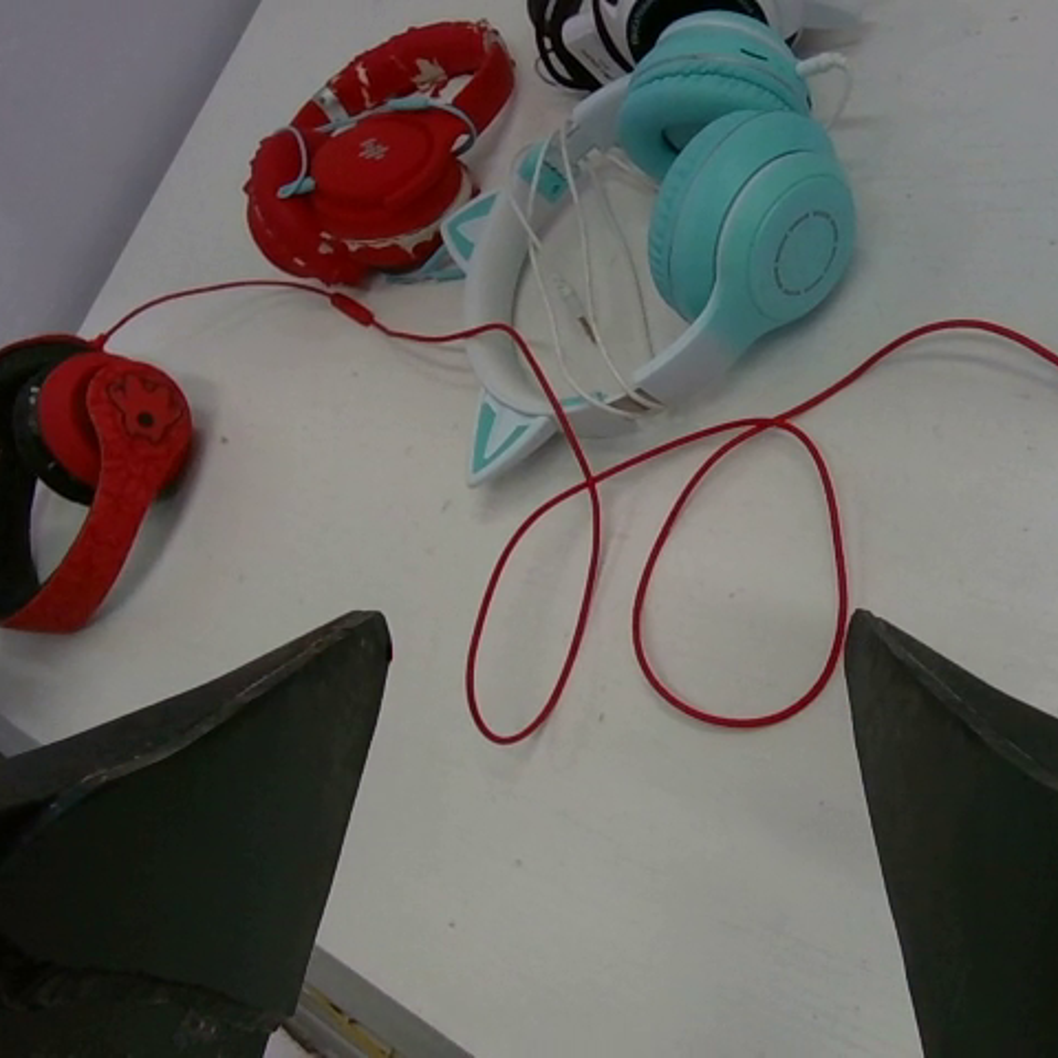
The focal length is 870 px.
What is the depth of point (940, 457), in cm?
32.5
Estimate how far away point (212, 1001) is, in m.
0.090
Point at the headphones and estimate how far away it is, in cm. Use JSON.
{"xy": [80, 419], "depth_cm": 47.8}
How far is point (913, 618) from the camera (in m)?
0.308
